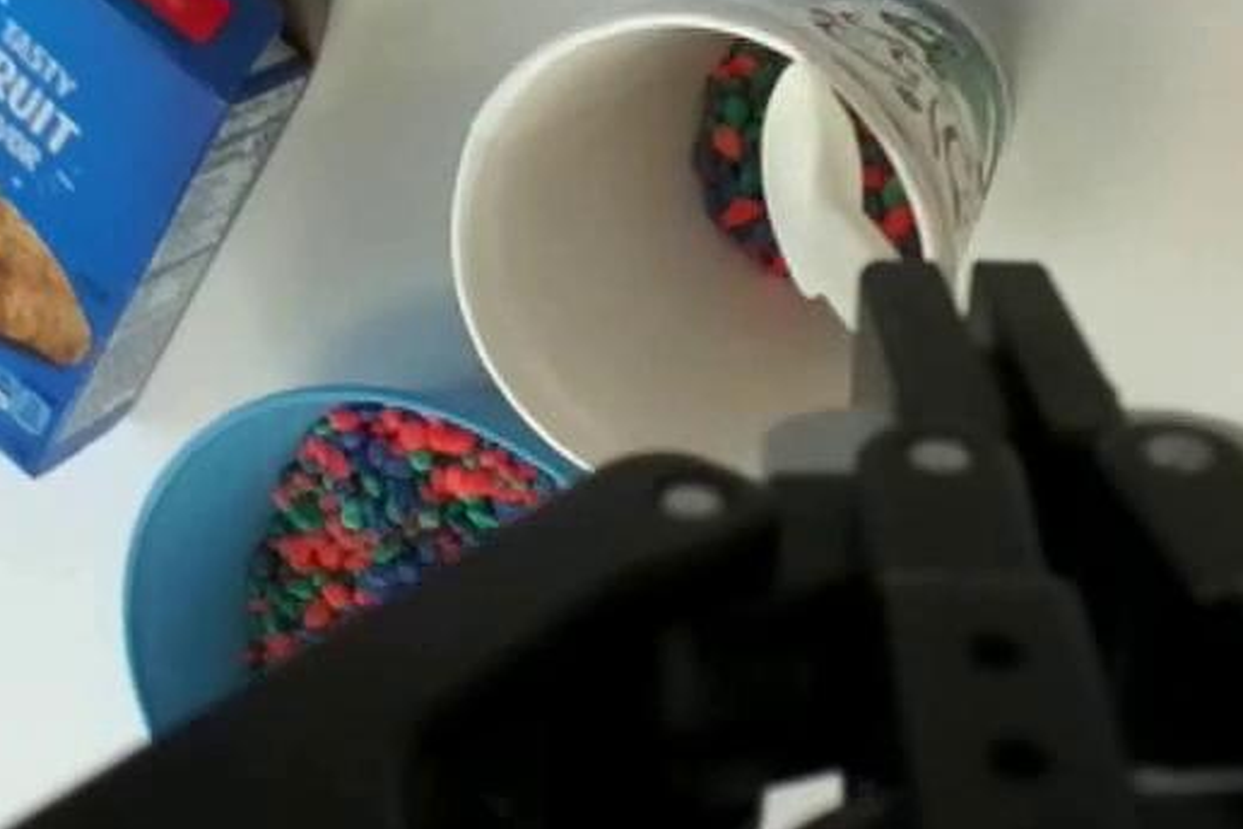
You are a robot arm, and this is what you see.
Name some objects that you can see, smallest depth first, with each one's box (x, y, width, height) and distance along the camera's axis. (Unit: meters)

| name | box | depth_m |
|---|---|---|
| small colorful candy | [694, 41, 229, 236] | 0.383 |
| small colorful candy | [246, 405, 313, 270] | 0.455 |

